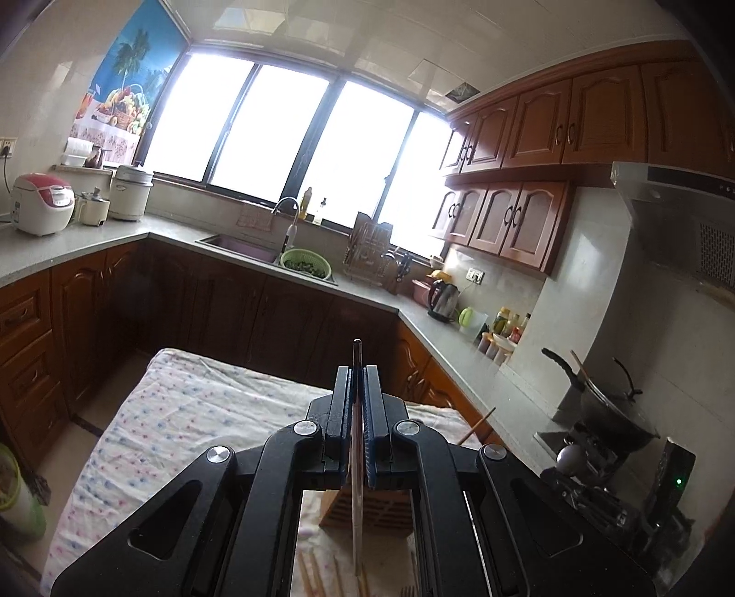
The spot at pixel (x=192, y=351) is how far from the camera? 1.4 metres
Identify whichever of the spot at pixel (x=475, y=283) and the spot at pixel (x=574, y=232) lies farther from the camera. the spot at pixel (x=475, y=283)
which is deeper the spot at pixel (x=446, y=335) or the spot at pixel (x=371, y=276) the spot at pixel (x=371, y=276)
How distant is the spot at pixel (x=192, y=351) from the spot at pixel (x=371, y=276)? 1.2 metres
